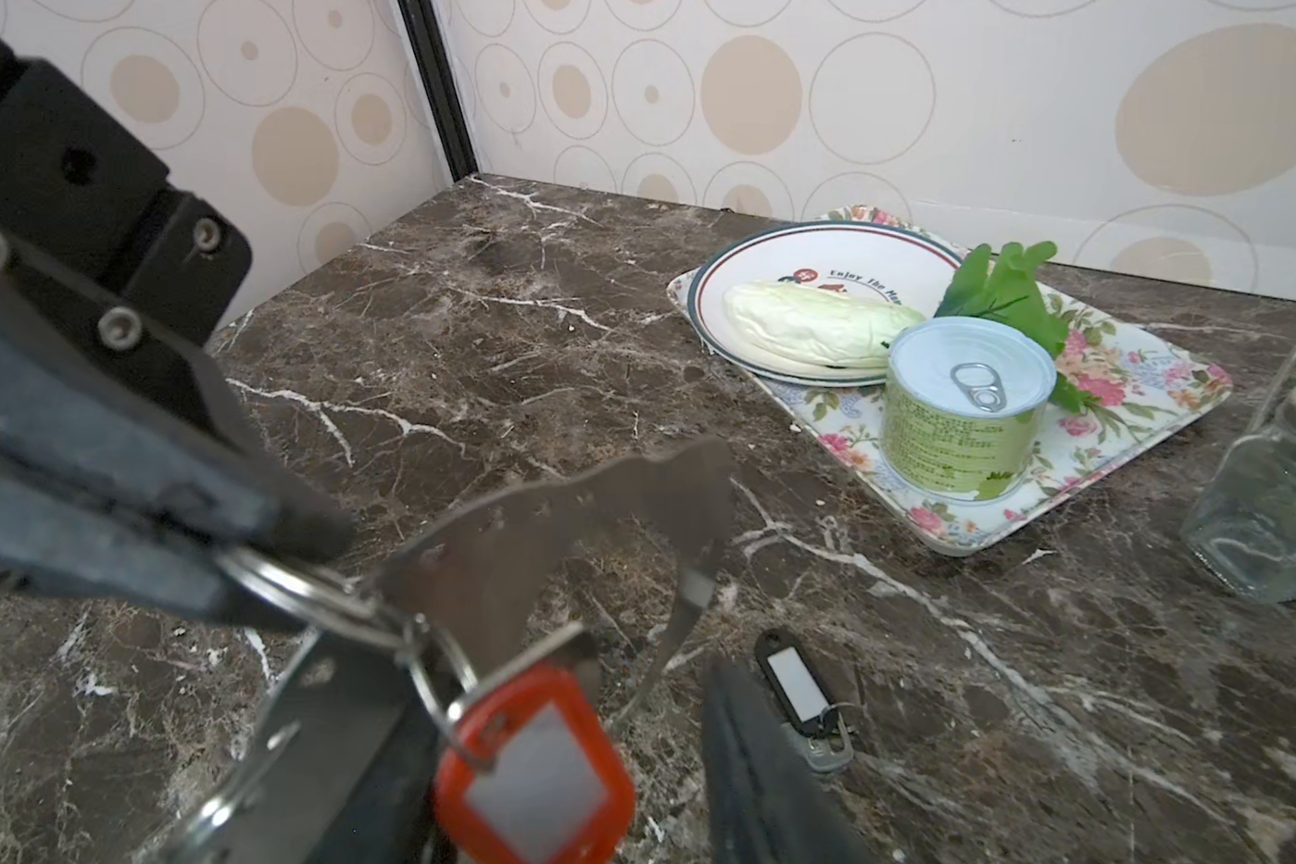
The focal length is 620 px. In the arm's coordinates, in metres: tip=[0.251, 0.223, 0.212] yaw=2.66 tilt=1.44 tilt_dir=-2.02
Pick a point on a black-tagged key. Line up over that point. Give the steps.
Black-tagged key: at (801, 688)
Spot straight below the gripper: below the image
Error right in the image ~ 0.066 m
Error up in the image ~ 0.099 m
Image right, in the arm's axes = (cos(yaw), sin(yaw)) = (cos(2.66), sin(2.66)) = (-0.886, 0.463)
Image up, in the arm's axes = (-sin(yaw), cos(yaw)) = (-0.463, -0.886)
Move = error right * image right + error up * image up = 0.066 * (-0.886, 0.463) + 0.099 * (-0.463, -0.886) = (-0.104, -0.057) m
Goal = tip + move = (0.251, 0.223) + (-0.104, -0.057) = (0.147, 0.166) m
Distance to move = sqrt((-0.104)**2 + (-0.057)**2) = 0.119 m
Lined up before the move (within 0.02 m)? 0.119 >= 0.02, so no
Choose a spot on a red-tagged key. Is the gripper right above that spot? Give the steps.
Red-tagged key: at (534, 781)
Spot straight below the gripper: below the image
Error right in the image ~ -0.001 m
Error up in the image ~ -0.017 m (measured parallel to the ground, though from here the point appears above the landing spot)
Image right, in the arm's axes = (cos(yaw), sin(yaw)) = (cos(2.66), sin(2.66)) = (-0.886, 0.463)
Image up, in the arm's axes = (-sin(yaw), cos(yaw)) = (-0.463, -0.886)
Move = error right * image right + error up * image up = -0.001 * (-0.886, 0.463) + (-0.017) * (-0.463, -0.886) = (0.009, 0.015) m
Goal = tip + move = (0.251, 0.223) + (0.009, 0.015) = (0.260, 0.238) m
Distance to move = sqrt(0.009**2 + 0.015**2) = 0.017 m
Lined up (within 0.02 m)? 0.017 < 0.02, so yes
